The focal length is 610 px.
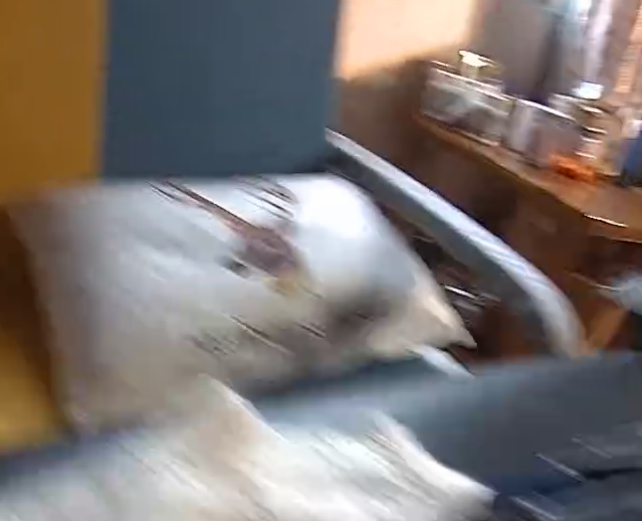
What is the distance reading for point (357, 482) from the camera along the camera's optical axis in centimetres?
29.6

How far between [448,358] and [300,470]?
60.6 centimetres

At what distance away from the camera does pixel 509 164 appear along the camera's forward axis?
3.913 ft

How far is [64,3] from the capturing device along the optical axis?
0.662m

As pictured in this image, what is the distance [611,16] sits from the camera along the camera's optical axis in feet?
4.548

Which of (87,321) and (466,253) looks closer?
(87,321)

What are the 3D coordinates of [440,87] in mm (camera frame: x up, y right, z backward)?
(391, 266, -1304)

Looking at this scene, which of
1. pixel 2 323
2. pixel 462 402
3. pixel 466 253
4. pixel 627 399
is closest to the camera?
pixel 462 402

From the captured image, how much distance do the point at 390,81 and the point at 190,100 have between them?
2.168ft

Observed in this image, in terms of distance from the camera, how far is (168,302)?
23.91 inches

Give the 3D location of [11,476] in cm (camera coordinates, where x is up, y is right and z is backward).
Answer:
(-10.1, -15.2, -25.8)

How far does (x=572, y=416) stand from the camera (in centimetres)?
47.2

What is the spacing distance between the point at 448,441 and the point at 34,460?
263 millimetres

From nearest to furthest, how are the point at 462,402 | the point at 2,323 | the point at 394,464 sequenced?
the point at 394,464
the point at 462,402
the point at 2,323

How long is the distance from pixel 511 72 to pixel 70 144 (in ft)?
3.980

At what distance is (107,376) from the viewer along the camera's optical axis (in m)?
0.548

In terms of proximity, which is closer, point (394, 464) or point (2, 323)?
point (394, 464)

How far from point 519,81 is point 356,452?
1.489 m

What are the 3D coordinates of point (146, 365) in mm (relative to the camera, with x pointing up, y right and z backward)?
(-99, -169, -571)

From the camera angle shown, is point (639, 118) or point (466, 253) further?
point (639, 118)

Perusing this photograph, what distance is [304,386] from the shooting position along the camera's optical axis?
69.3 centimetres

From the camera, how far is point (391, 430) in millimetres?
346

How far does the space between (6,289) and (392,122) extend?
947 millimetres
